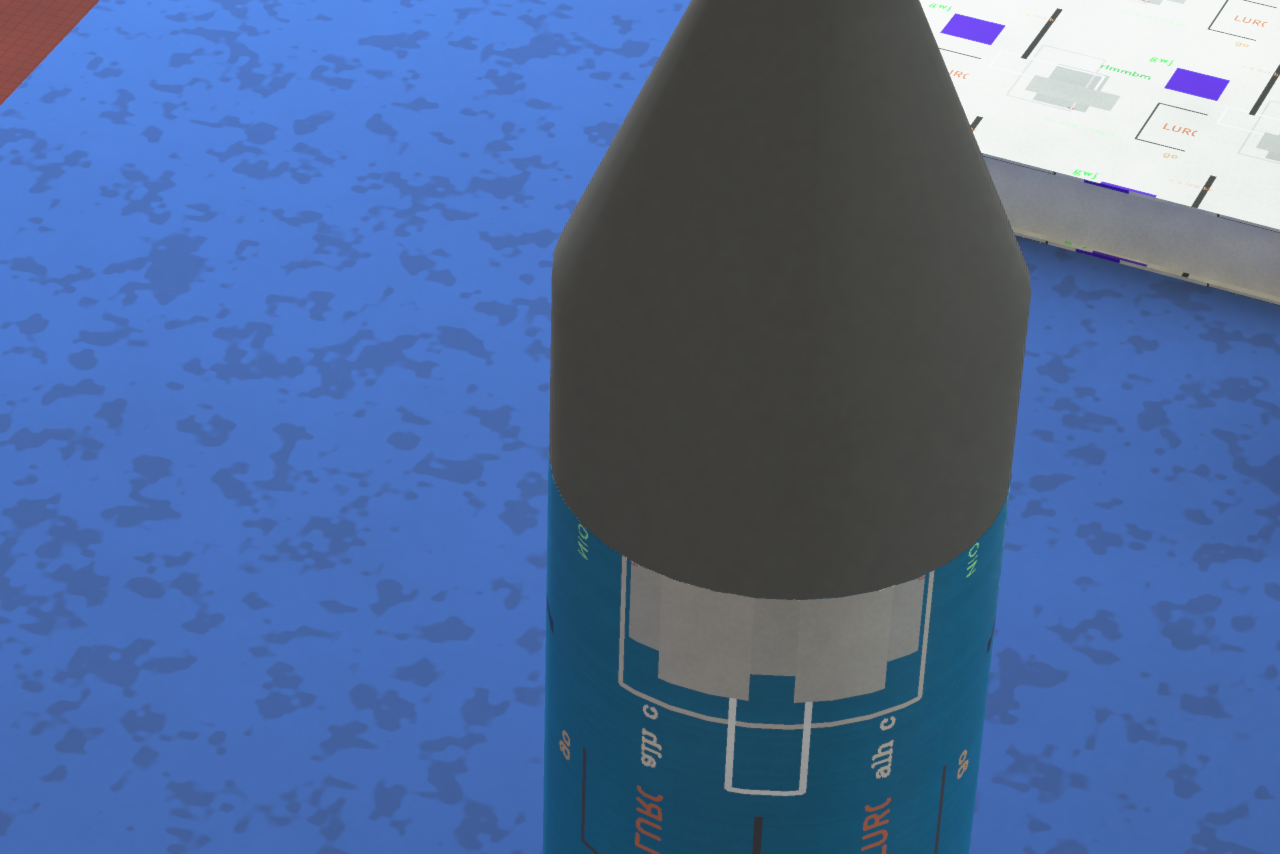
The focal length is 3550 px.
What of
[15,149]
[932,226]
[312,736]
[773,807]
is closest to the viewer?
[932,226]

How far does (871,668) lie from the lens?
56.5cm

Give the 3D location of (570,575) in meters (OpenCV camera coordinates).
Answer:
(-0.011, 0.024, 0.577)

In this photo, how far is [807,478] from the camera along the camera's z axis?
21.22 inches

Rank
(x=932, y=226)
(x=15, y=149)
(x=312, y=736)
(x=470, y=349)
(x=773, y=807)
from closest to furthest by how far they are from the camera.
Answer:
(x=932, y=226), (x=773, y=807), (x=312, y=736), (x=470, y=349), (x=15, y=149)

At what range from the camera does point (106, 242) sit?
2.948 feet

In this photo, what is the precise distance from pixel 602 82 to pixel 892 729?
421 mm

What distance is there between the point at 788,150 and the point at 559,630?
10.6 cm

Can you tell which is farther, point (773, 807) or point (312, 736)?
point (312, 736)

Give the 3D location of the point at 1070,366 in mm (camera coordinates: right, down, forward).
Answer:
(105, -15, 866)

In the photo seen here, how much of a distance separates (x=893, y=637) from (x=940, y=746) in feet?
0.107

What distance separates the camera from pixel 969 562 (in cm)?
56.7

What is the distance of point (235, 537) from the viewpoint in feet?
2.636

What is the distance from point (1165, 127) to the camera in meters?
0.915

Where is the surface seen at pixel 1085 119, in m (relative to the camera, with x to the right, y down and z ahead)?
(0.115, -0.080, 0.917)

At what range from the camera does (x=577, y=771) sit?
59.8 centimetres

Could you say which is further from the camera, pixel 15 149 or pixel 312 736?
pixel 15 149

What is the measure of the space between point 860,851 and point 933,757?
0.065ft

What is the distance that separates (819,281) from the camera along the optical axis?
52.7cm

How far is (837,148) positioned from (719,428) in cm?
4.6

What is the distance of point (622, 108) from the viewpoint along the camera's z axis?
0.958 metres

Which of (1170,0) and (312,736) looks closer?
(312,736)

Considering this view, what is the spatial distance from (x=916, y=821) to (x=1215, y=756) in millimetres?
176
